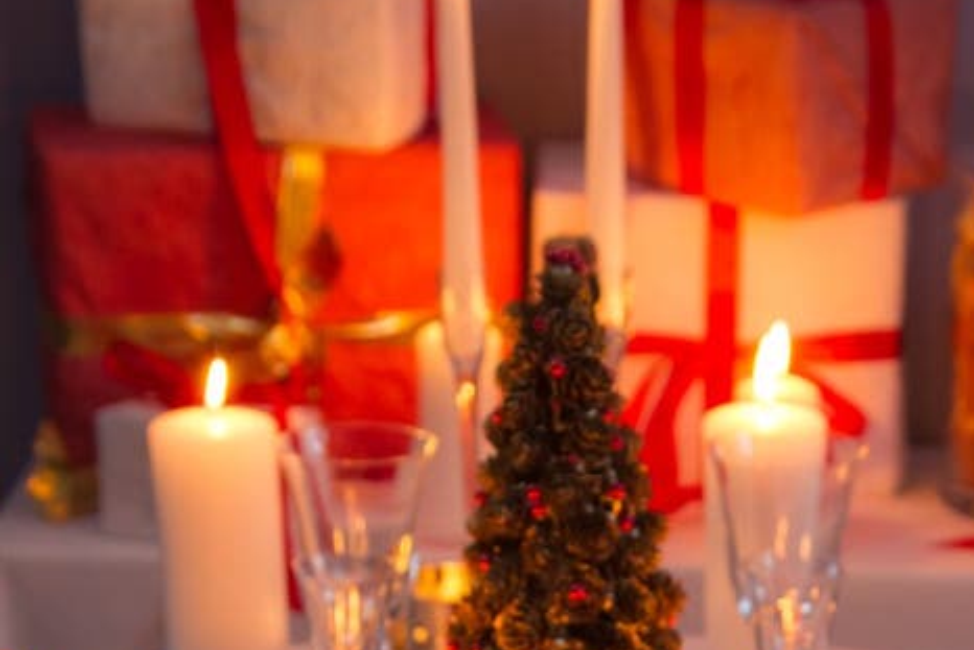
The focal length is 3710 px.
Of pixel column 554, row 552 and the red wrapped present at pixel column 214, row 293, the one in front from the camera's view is pixel column 554, row 552.
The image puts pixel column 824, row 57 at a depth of 2.37 m.
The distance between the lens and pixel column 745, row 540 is 1.82 m.
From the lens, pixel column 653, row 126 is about 2.46 m away.
